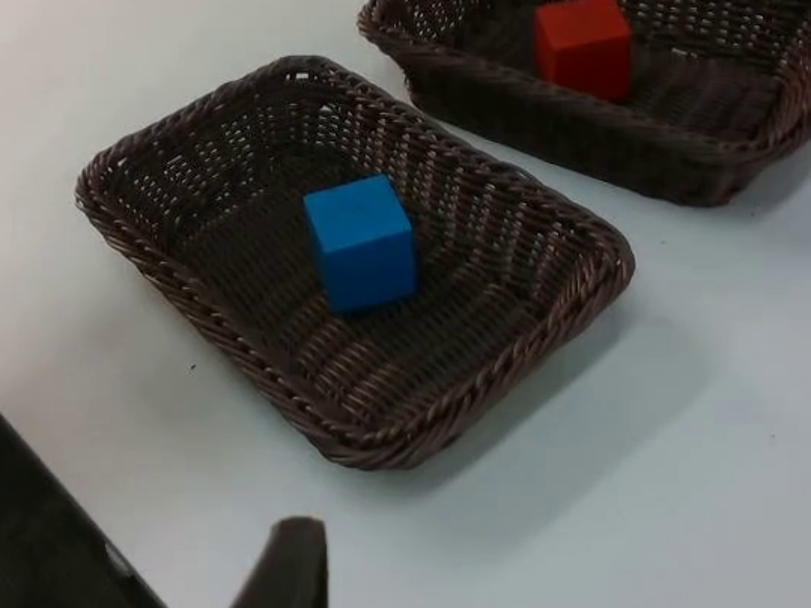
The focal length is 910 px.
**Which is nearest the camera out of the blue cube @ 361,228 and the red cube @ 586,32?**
the blue cube

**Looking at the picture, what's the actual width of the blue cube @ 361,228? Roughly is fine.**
about 5 cm

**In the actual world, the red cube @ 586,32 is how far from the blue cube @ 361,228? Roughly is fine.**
about 21 cm

